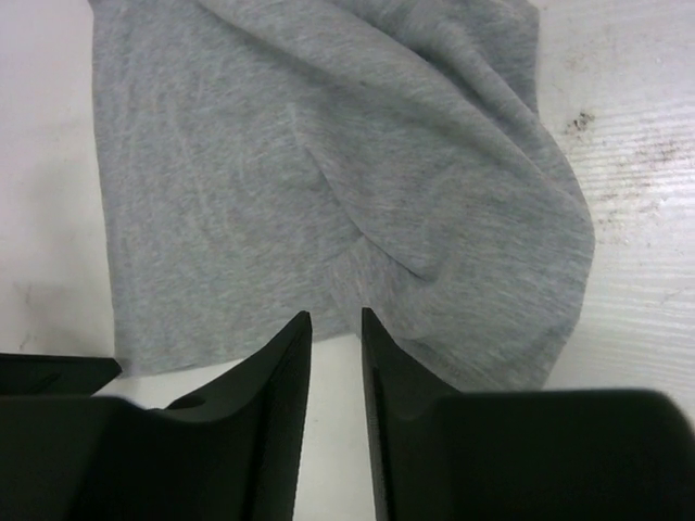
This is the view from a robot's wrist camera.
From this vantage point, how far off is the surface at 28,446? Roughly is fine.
3 centimeters
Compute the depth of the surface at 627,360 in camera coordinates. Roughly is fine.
16 centimeters
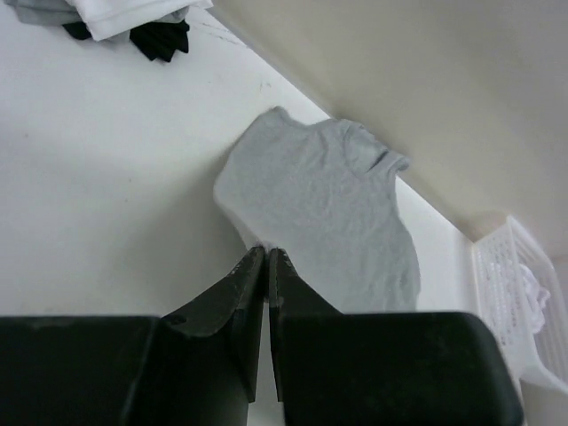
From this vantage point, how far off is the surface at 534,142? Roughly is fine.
63 centimeters
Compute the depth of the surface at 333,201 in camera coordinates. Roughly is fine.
55 centimeters
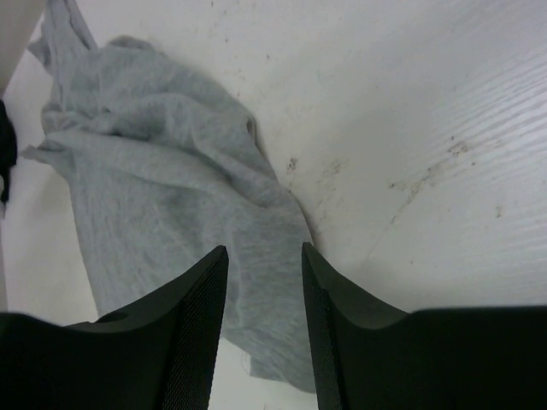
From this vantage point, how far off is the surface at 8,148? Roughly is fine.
60 centimeters
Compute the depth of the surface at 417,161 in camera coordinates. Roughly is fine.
17 centimeters
